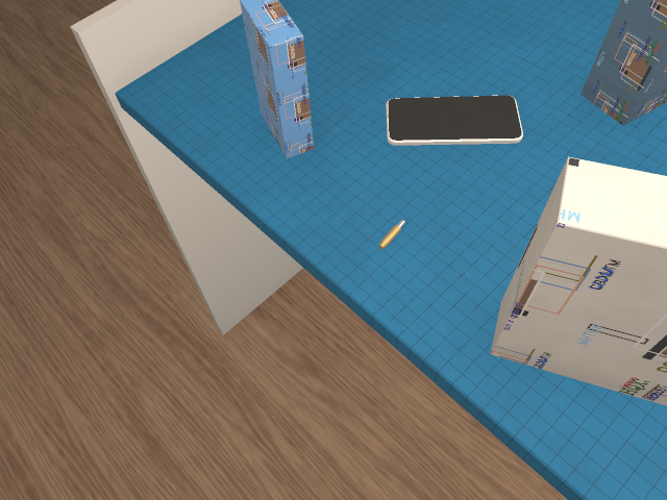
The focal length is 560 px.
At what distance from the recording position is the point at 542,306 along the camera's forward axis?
445 millimetres

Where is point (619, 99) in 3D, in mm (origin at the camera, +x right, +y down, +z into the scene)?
(330, -174, 676)

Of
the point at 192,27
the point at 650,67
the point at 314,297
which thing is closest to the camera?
the point at 650,67

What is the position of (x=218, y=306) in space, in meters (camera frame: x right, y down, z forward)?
(-0.276, 0.136, 1.326)

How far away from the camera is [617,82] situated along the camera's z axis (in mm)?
668

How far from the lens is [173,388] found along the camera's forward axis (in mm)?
1360

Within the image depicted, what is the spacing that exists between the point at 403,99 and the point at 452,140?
3.52 inches

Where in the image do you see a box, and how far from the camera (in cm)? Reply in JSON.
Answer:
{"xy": [279, 73], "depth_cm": 57.8}

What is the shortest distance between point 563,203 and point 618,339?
144 mm

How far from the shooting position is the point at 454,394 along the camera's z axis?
1.757 feet

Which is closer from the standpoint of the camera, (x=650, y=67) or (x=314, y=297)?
(x=650, y=67)

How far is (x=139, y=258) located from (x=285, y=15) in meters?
1.148

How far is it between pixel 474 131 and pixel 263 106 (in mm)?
259

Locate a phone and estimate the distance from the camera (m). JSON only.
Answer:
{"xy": [453, 120], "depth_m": 0.696}

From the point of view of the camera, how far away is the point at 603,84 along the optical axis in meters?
0.685

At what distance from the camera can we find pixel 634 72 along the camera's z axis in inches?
25.31

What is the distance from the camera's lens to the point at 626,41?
632 millimetres

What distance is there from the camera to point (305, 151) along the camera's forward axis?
688mm
